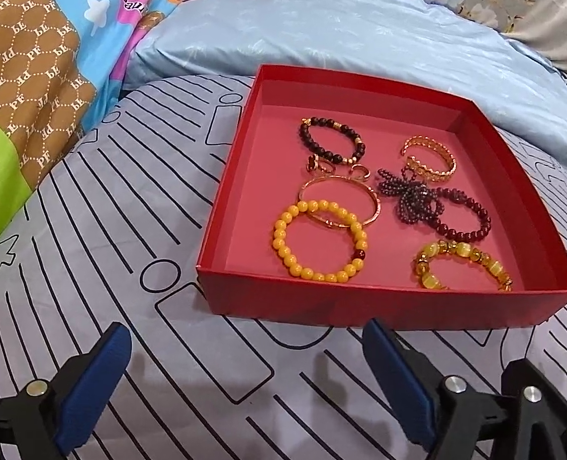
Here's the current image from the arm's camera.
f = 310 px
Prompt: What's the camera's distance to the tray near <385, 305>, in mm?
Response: 141 mm

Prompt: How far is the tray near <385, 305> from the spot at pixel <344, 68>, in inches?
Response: 12.6 in

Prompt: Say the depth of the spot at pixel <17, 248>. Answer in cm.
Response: 17.8 cm

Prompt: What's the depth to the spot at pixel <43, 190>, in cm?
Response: 22.1 cm

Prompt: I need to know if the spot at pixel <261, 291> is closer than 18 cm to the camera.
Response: yes

